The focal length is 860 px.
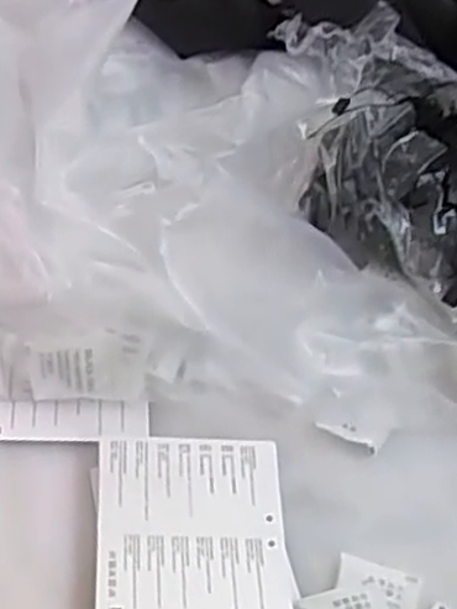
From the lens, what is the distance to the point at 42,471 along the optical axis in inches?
16.78

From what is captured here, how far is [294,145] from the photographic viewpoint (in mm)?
551

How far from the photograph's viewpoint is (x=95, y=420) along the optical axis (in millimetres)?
447

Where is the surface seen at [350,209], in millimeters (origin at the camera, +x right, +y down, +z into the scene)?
(68, -52, 519)

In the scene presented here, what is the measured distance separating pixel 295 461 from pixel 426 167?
0.185 m

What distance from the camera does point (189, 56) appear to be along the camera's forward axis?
63.6cm

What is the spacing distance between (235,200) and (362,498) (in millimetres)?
167

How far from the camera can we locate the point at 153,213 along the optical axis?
0.415 meters

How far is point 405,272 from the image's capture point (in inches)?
20.30

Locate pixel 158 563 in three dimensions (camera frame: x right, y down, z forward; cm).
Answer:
(-3.2, 12.1, 39.1)

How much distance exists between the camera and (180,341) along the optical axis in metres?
0.458

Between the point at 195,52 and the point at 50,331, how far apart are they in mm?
284

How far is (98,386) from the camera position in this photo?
1.459 ft

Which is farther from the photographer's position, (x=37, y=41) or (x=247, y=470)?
(x=37, y=41)

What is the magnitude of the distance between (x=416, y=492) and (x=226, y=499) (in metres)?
0.105

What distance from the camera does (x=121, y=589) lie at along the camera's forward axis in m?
0.378

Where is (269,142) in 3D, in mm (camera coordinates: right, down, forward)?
(23, -94, 537)

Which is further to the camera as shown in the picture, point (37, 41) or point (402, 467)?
point (37, 41)

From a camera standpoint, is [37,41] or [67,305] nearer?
[67,305]

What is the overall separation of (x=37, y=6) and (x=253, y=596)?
398 millimetres

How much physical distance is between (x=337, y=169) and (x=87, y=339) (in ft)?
0.595
